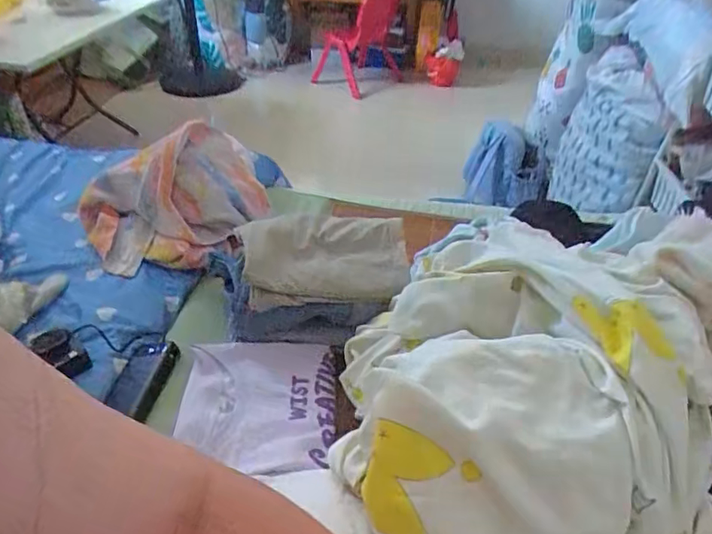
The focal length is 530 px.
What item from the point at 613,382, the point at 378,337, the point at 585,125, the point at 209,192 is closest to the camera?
the point at 613,382

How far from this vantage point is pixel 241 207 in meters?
0.99

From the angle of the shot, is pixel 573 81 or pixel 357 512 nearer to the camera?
pixel 357 512

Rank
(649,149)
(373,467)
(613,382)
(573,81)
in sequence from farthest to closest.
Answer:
1. (573,81)
2. (649,149)
3. (613,382)
4. (373,467)

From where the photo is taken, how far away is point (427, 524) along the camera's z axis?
40.1 centimetres

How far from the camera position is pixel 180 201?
1.00m

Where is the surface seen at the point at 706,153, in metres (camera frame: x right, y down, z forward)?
(0.856, -0.279, 1.292)

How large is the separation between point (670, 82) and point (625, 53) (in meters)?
0.49

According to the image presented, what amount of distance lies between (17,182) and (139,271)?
1.947 feet

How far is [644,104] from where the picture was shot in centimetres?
143.2

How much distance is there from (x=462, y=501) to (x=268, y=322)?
46.9 cm

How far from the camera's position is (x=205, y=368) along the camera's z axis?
77.7 centimetres

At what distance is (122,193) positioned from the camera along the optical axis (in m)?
1.06

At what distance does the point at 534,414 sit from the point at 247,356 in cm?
46.9

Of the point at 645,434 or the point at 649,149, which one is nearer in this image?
the point at 645,434

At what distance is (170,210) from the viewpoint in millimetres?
1001

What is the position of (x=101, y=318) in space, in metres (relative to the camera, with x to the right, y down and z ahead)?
(-0.419, 0.085, 0.870)

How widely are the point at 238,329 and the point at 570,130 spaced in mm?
1367

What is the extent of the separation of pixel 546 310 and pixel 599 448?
19.0cm

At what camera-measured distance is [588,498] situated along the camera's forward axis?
426mm

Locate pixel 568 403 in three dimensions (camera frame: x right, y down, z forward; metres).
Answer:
(0.180, 0.116, 0.448)

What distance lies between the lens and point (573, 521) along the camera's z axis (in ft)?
1.40

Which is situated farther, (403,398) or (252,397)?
(252,397)
